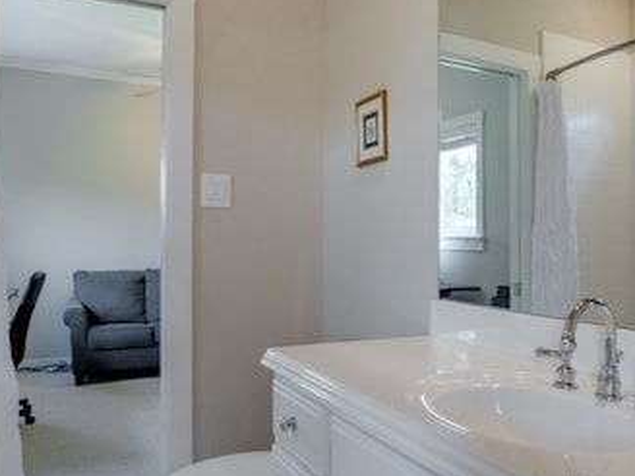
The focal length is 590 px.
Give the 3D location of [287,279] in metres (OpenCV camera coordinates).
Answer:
(-0.11, 0.16, 2.36)

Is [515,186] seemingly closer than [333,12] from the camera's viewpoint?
Yes

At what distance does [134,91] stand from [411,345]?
5101 mm

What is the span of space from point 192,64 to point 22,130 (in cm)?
395

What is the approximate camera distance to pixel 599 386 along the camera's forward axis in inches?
39.1

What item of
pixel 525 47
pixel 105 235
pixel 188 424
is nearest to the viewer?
pixel 525 47

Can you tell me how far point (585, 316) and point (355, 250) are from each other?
1058mm

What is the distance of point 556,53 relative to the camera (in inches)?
51.2

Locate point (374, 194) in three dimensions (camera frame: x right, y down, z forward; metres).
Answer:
(0.21, -0.15, 2.03)

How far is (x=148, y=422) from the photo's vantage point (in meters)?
3.83

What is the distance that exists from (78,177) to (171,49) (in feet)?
12.8

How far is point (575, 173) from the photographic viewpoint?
128 cm

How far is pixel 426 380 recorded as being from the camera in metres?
1.12

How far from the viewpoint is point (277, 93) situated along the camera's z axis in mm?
2346

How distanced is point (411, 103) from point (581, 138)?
2.12 ft

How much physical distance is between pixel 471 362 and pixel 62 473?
248cm

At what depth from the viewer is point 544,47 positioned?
1.33 meters

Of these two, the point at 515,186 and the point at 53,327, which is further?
the point at 53,327

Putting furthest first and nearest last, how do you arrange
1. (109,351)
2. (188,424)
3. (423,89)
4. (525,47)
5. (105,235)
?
1. (105,235)
2. (109,351)
3. (188,424)
4. (423,89)
5. (525,47)

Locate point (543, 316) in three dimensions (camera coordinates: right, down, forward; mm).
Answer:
(528, 183, 1317)

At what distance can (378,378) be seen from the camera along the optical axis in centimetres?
113

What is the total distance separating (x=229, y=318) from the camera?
2.25m
